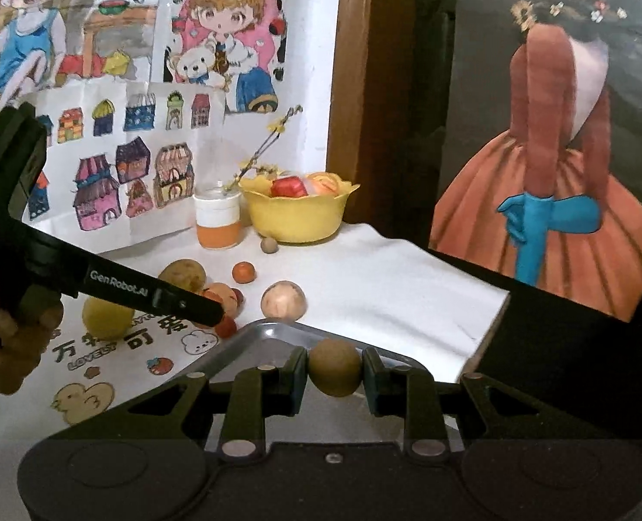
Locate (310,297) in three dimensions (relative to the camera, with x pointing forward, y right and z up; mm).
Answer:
(422, -14, -48)

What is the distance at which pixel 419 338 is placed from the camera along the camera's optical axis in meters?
0.344

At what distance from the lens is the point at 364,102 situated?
0.592 m

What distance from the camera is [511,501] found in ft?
0.111

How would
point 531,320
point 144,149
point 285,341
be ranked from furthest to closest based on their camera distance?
1. point 531,320
2. point 144,149
3. point 285,341

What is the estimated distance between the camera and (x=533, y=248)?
0.643 metres

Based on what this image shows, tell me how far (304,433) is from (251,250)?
1.204 feet

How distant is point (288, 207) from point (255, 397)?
17.72 inches

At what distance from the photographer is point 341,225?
653 mm

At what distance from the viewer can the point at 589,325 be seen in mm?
587

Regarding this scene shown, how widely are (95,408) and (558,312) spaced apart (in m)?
0.898

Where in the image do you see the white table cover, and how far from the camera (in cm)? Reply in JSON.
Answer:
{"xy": [374, 282], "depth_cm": 46.8}

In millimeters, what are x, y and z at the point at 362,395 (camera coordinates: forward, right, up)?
(263, 36, -117)

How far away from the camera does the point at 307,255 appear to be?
21.36 inches

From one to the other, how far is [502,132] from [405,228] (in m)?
0.367

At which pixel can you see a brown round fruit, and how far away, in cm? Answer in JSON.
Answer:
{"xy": [335, 367], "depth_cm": 12.6}

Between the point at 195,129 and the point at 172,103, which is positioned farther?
the point at 195,129

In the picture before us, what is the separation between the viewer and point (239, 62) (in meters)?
0.506

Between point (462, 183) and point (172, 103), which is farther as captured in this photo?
point (462, 183)
